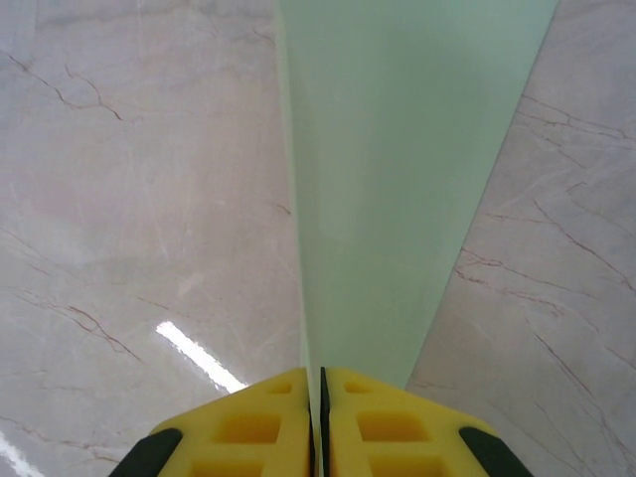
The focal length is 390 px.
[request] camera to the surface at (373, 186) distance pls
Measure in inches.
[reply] Around 4.4 inches
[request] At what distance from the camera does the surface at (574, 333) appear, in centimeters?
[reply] Around 9.3 centimeters
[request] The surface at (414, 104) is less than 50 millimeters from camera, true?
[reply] No
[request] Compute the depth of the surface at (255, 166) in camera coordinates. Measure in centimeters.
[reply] Around 12.0 centimeters
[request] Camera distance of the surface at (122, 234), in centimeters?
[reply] Around 12.7 centimeters
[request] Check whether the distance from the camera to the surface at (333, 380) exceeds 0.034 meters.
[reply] Yes
